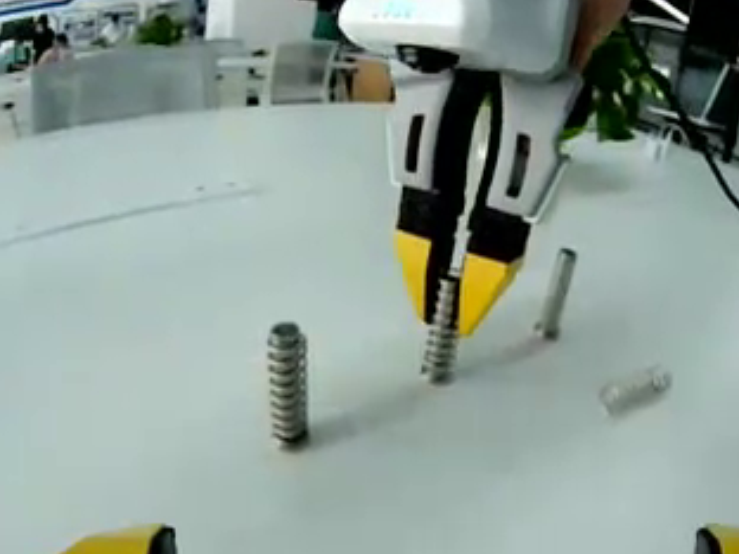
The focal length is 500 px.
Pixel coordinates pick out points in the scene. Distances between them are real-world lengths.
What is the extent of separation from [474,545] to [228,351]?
0.547 ft

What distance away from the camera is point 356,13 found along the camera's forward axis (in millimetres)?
148

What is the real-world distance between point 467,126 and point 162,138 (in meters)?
0.708

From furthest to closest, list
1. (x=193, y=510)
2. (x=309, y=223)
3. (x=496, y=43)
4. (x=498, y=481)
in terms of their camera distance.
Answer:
(x=309, y=223)
(x=498, y=481)
(x=193, y=510)
(x=496, y=43)

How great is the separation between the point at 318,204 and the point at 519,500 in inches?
14.48

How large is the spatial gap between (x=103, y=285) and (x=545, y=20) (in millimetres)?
319

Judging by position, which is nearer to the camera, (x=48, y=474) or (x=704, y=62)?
(x=48, y=474)

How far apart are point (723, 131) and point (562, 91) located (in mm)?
1942

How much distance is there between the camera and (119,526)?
159 mm

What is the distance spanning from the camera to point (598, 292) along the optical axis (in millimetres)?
369

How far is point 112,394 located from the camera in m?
0.227

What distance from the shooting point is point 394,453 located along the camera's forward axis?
20.8 cm

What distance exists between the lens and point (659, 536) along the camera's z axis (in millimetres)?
163

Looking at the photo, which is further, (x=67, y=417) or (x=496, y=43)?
(x=67, y=417)

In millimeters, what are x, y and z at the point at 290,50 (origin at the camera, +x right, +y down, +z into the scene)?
(-564, -1541, 3148)

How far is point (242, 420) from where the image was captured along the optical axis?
0.220m

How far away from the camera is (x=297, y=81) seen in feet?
10.691

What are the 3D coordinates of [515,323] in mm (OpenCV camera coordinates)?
(95, 29, 316)

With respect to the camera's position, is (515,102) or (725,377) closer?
(515,102)

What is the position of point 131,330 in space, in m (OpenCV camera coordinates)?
(-0.145, 0.029, 0.278)

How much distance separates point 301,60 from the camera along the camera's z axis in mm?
3223

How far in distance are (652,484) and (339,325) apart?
0.195 metres

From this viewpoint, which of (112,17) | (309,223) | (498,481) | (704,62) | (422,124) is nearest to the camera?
(498,481)
